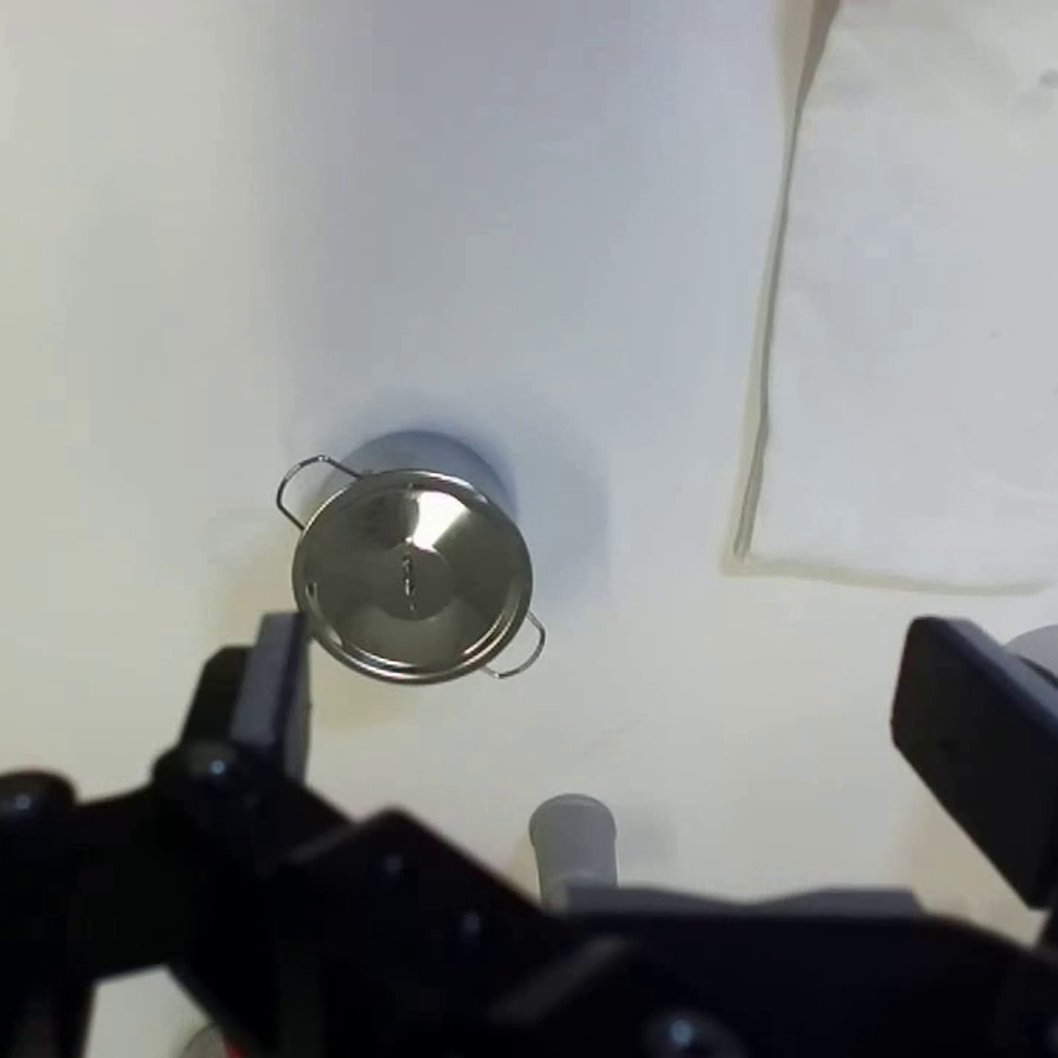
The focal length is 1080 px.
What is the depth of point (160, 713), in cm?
57.1
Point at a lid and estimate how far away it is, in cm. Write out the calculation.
Pixel: (410, 625)
Edges: (293, 576), (531, 576)
Size in pixels = 531 - 293 = 238 px
True size ≈ 9.7 cm
Depth = focal length · true size / size in pixels = 1080 · 9.7 / 238 = 44.0 cm
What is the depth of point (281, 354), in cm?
48.2
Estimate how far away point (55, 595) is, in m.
0.548
